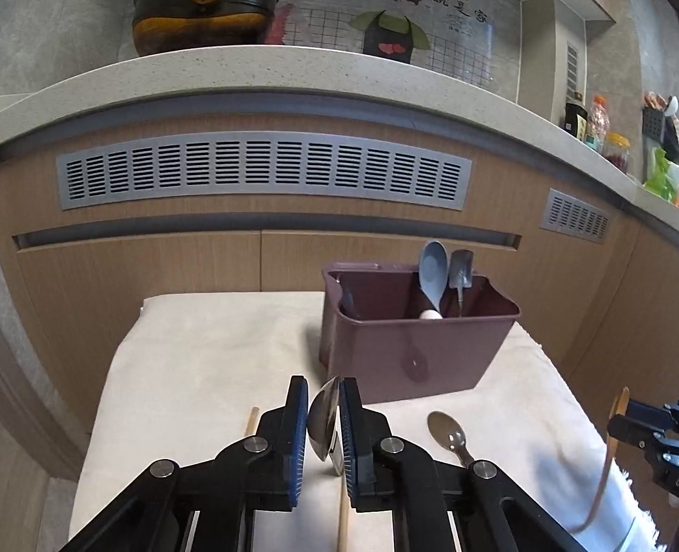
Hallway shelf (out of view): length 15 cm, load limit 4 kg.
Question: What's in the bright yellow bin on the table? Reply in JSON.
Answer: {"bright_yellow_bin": null, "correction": "the bin on the table is dark purple-brown", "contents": "utensils, including a grey spoon"}

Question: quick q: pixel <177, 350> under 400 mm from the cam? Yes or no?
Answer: Yes

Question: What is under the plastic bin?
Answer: A pale cloth

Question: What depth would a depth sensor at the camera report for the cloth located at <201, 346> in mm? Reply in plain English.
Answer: The cloth located at <201, 346> sits 308 mm from the camera.

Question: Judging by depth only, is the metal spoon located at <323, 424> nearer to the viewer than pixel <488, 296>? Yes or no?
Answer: Yes

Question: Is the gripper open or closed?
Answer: Nearly closed, on a shiny metal utensil

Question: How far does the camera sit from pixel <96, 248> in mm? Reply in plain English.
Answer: The range from the camera to pixel <96, 248> is 333 mm.

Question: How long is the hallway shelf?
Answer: The hallway shelf is 15 cm long.

